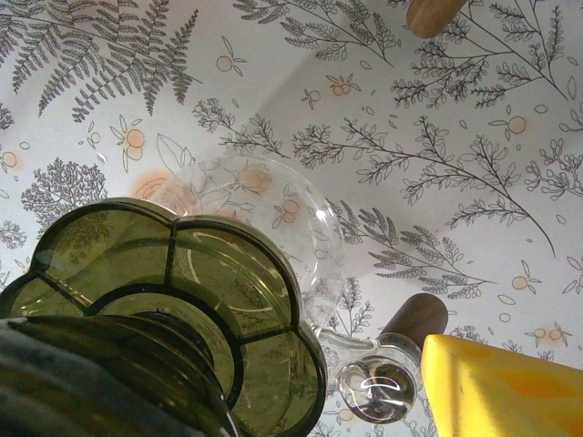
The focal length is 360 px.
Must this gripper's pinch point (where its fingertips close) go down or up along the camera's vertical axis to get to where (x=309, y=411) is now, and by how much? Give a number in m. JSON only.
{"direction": "down", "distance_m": 0.020}

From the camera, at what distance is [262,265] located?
93mm

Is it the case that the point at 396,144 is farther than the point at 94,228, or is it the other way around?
the point at 396,144

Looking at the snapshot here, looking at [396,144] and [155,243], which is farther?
[396,144]

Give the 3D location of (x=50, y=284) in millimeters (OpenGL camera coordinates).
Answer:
(-69, -19, -99)

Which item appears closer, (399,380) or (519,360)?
(519,360)

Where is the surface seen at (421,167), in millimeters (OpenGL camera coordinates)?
(70, 28, -196)

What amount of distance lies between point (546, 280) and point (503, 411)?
18.0 cm

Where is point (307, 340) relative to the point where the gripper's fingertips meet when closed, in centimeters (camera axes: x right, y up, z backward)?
(0.2, 0.2, -0.4)

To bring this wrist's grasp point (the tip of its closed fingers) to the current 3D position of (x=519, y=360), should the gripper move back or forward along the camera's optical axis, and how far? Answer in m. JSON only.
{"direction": "back", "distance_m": 0.019}

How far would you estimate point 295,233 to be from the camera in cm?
20.9

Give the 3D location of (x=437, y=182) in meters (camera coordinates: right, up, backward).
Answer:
(0.080, 0.020, -0.197)

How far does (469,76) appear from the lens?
0.185 meters

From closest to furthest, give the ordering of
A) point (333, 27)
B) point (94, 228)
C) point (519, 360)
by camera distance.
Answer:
point (519, 360) < point (94, 228) < point (333, 27)

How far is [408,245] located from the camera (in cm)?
20.5

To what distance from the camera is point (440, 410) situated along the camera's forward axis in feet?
0.277

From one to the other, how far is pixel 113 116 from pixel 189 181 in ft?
0.188

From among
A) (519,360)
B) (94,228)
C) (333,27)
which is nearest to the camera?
(519,360)

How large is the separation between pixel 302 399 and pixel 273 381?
0.010 metres

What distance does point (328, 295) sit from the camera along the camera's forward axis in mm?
215

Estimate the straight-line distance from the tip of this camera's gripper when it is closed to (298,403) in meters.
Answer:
0.020

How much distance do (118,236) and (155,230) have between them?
0.011 meters

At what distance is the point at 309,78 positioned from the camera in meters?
0.191

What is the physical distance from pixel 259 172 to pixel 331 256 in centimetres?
6.4

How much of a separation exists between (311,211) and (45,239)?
135 millimetres

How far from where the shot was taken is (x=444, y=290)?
0.687ft

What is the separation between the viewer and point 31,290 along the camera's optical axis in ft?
0.327
